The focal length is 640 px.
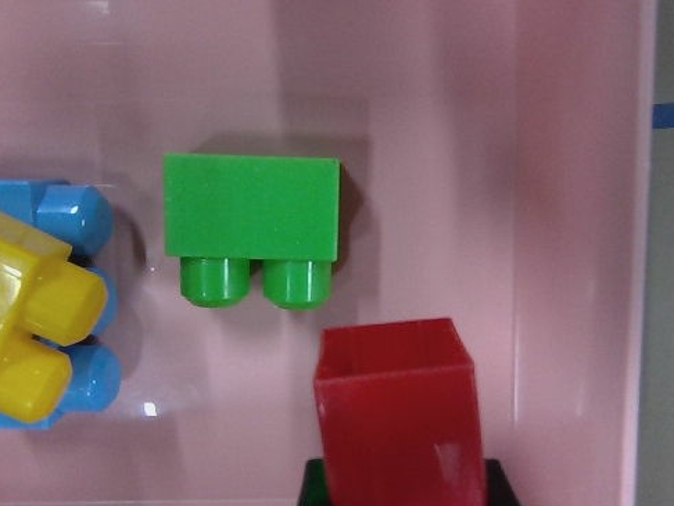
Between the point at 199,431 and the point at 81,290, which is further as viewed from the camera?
the point at 199,431

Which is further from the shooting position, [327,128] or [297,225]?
[327,128]

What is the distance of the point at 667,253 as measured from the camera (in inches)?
10.66

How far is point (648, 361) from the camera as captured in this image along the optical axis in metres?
0.277

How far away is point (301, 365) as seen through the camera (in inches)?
10.96

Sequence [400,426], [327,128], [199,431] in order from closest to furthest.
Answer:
[400,426], [327,128], [199,431]

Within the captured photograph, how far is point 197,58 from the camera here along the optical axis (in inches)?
10.29

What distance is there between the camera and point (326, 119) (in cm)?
26.3

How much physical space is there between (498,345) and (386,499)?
0.523 ft

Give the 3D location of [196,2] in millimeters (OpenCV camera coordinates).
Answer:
(-56, -100, 259)

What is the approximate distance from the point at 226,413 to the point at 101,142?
0.415 ft

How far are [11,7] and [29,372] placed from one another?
14.6 centimetres

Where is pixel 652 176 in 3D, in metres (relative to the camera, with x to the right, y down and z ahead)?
(0.133, -0.032, 0.267)

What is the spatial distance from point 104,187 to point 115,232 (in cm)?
1.9

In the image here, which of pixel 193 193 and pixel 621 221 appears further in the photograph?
pixel 193 193

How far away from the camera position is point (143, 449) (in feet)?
0.938

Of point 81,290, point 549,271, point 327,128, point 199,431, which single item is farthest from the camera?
point 199,431

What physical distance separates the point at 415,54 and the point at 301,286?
0.104 m

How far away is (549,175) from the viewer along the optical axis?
0.777 ft

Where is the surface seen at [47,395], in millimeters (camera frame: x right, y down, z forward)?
(-100, 49, 224)

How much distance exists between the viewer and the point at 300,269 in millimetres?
241

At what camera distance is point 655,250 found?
27.1 cm

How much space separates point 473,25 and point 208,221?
13.1cm
